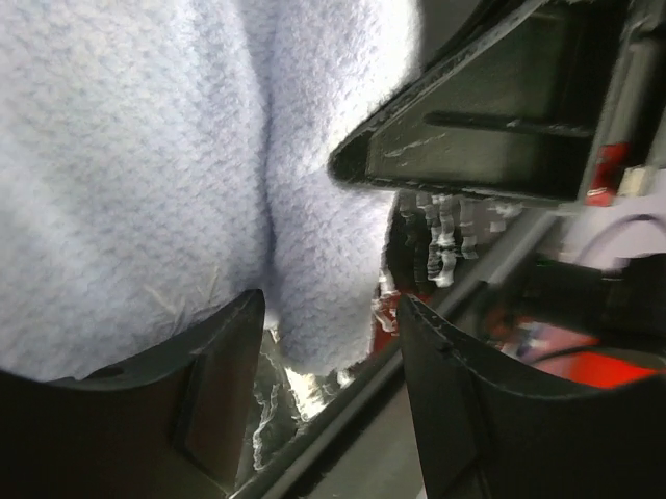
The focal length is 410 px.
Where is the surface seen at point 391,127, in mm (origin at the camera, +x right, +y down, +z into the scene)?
(18, -39, 127)

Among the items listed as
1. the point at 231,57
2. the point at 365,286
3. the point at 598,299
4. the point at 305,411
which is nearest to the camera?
the point at 231,57

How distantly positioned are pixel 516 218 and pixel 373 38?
29.8cm

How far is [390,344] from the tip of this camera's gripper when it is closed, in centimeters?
11.5

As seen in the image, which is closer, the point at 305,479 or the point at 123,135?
the point at 123,135

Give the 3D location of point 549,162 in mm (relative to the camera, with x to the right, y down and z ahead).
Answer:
(72, -30, 134)

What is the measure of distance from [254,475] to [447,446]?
13.4cm

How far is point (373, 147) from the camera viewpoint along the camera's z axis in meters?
0.13

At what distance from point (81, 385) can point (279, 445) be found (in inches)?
6.04

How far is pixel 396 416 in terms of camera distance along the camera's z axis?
10.74 inches

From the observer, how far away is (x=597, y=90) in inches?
4.63

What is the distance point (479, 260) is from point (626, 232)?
41.3 cm

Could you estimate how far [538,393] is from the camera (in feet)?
0.20

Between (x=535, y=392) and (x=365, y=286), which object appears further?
(x=365, y=286)

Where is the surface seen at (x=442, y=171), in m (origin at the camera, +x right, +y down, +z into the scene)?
(0.036, -0.027, 0.133)

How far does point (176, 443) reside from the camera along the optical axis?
0.235 feet

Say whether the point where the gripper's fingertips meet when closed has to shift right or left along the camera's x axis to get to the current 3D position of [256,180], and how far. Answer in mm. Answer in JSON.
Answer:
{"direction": "left", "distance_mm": 23}

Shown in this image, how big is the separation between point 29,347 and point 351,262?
9.2 cm

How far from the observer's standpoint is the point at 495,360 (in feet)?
0.28

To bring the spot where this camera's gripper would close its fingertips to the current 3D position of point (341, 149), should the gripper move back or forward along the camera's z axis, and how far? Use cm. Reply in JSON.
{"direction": "back", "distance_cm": 2.4}

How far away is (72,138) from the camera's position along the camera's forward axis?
0.305 feet

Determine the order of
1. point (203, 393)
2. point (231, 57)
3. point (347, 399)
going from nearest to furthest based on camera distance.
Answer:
point (203, 393)
point (231, 57)
point (347, 399)

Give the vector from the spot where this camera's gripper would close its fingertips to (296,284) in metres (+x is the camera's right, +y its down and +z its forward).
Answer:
(-0.011, -0.009, -0.013)

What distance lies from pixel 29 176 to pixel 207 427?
73 millimetres

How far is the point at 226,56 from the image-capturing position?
4.51 inches

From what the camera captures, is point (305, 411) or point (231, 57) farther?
point (305, 411)

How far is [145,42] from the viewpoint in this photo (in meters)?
0.10
